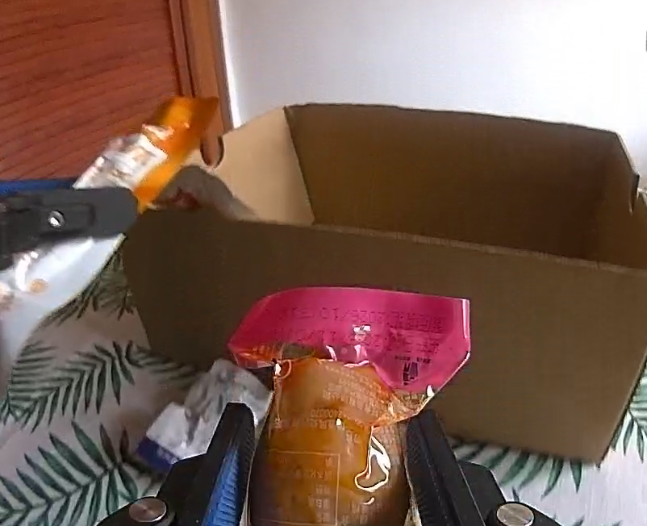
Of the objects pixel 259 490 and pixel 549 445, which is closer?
pixel 259 490

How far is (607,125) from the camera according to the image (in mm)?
1729

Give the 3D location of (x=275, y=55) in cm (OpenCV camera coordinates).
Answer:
(-22.5, -97.5, 218.4)

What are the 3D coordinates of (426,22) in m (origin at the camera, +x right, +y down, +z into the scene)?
(0.417, -0.993, 1.844)

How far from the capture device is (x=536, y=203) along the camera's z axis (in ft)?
1.305

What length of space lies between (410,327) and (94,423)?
0.251 metres

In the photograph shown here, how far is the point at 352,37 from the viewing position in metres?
2.000

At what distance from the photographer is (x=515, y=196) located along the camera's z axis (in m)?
0.404

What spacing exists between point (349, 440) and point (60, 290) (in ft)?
0.417

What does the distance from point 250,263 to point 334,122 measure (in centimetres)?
24.1

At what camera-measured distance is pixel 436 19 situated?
1.822m

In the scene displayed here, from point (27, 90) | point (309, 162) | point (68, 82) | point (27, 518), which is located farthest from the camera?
point (68, 82)

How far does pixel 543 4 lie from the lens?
1611 mm

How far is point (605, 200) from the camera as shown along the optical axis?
1.136 ft

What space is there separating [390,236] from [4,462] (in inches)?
10.86

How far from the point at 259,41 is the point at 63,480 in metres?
2.267

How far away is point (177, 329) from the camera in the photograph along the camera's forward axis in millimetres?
312

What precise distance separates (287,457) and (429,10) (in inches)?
81.38

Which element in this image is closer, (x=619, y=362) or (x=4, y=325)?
(x=4, y=325)

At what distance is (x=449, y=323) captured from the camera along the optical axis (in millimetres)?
124

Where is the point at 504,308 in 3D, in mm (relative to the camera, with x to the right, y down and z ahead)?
(78, 19, 203)

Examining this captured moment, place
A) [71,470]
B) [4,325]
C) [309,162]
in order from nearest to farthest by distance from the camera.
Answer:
[4,325]
[71,470]
[309,162]

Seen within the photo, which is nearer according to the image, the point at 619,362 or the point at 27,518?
the point at 619,362
